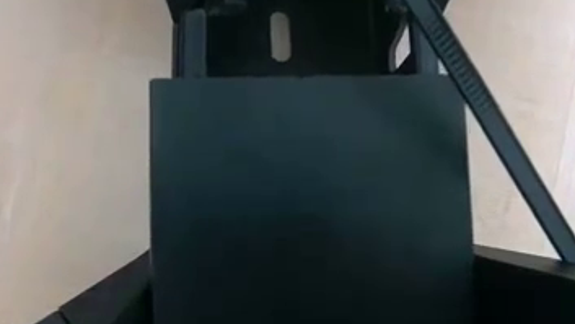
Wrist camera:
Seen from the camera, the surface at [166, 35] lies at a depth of 5 inches.
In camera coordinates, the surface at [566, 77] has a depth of 6 inches.
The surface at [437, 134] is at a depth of 3 inches.
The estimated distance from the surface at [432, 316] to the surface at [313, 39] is 3 inches.
